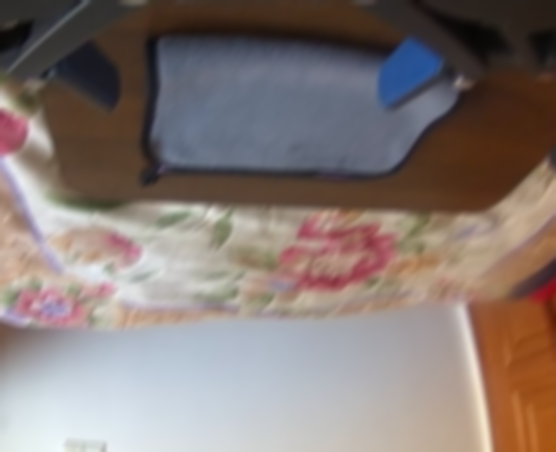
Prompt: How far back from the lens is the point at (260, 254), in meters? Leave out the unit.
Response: 0.693

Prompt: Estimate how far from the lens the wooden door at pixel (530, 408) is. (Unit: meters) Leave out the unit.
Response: 1.408

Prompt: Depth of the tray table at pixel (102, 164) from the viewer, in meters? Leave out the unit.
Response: 0.399

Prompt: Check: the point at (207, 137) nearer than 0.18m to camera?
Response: no

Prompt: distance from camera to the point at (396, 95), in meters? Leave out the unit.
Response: 0.112

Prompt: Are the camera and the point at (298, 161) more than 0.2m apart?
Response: yes

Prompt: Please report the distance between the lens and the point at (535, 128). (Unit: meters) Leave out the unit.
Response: 0.429

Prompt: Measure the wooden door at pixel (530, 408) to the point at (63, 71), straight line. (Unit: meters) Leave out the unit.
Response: 2.032

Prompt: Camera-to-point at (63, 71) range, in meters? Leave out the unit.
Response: 0.084

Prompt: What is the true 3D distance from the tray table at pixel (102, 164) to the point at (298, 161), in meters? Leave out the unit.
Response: 0.217

